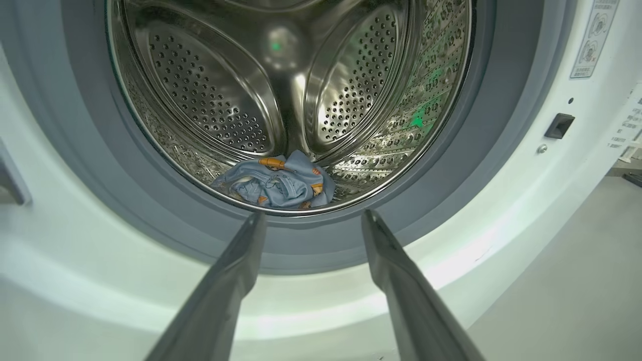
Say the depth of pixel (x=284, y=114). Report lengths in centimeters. About 47.7 cm.
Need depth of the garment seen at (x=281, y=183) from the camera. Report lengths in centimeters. 32.9 cm from the camera.
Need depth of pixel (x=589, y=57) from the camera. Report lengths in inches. It's 6.7 in away.
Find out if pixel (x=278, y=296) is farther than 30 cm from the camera no
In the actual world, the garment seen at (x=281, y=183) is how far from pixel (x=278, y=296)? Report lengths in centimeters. Approximately 14.0 cm.
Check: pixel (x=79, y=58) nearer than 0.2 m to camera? yes
